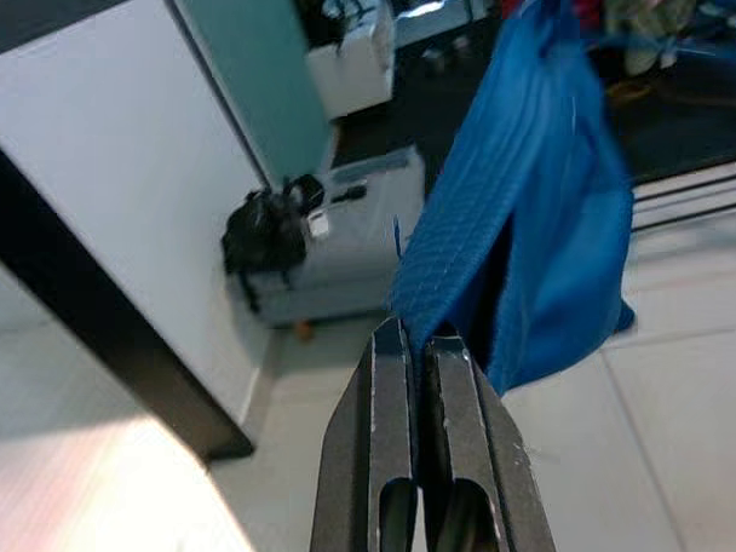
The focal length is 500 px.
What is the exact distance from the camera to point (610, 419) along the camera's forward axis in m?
1.027

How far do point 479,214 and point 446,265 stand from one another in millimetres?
17

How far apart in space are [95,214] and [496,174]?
99.8 cm

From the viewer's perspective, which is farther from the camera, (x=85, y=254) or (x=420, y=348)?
(x=85, y=254)

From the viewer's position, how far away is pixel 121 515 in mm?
1216

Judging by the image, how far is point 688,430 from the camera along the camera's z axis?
38.04 inches

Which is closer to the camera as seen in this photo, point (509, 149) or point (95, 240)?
point (509, 149)

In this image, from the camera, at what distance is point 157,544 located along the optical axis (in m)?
1.129

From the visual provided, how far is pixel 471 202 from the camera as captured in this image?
11.4 cm

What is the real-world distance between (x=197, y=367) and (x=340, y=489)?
1.127 meters

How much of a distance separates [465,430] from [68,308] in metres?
1.054

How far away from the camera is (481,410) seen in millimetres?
77

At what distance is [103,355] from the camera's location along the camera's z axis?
1.015 m

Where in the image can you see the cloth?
[524,200]

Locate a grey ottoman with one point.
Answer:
(343, 253)

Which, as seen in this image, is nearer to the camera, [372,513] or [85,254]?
[372,513]

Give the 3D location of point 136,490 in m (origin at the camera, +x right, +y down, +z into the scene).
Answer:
(-0.592, 0.548, 1.254)

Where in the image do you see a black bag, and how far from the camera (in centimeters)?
[264, 229], 118.4 centimeters

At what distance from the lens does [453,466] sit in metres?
0.068

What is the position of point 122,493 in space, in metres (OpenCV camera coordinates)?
(-0.631, 0.558, 1.264)
